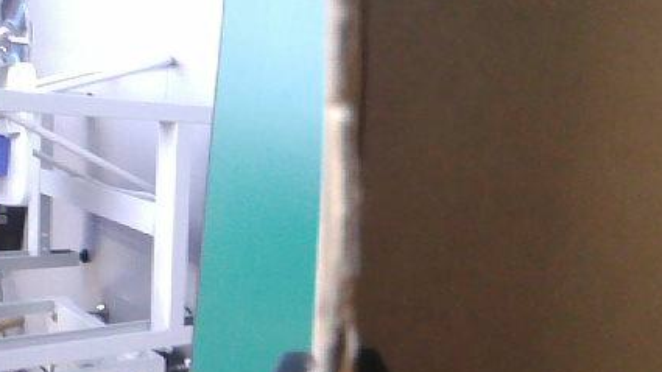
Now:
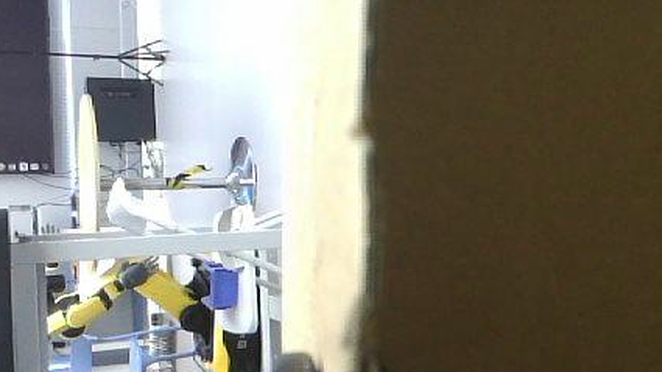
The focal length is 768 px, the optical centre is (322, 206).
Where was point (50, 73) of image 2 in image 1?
out of view
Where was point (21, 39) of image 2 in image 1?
out of view
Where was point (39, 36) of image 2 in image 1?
out of view
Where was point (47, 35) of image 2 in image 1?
out of view
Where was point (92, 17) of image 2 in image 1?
out of view
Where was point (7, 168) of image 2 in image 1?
out of view
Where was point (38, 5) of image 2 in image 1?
out of view
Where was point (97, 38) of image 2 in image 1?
out of view
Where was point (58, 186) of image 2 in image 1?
out of view
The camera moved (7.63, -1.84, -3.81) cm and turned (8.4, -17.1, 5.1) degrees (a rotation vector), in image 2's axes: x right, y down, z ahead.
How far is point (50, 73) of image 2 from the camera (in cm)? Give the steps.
Match in image 1: out of view, so can't triangulate
Estimated depth ~ 562.0 cm
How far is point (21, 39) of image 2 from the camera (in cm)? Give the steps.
Match in image 1: out of view, so can't triangulate
Estimated depth ~ 552.9 cm
